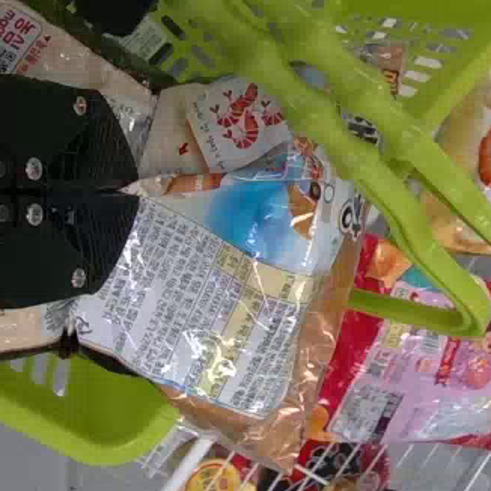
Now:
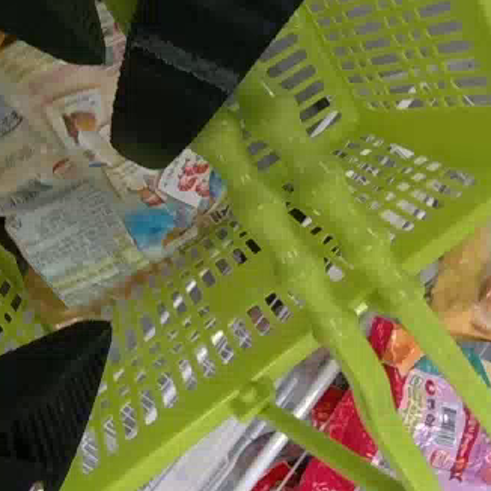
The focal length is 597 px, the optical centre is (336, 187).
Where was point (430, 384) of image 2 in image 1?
[414, 296]
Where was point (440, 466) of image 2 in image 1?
[425, 372]
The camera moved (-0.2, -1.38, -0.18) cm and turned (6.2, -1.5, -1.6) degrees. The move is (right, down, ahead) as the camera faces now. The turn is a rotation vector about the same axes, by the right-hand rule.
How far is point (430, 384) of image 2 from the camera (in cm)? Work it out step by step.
In image 1: (414, 296)
Lens distortion: small
With the camera's turn undone = (414, 296) rotated by (-6.2, 1.5, 1.6) degrees = (428, 367)
Disparity in y = 367 - 384 = -17 px
Pixels from centre = 367 - 187 = 180 px
Depth = (focal length * move down - pixels from centre * move ahead) / disparity = (597 * (-1.38) - 180 * (-0.18)) / (-17) = (-823.86 - (-32.4)) / (-17) = -791.46 / (-17) = 46.6 cm
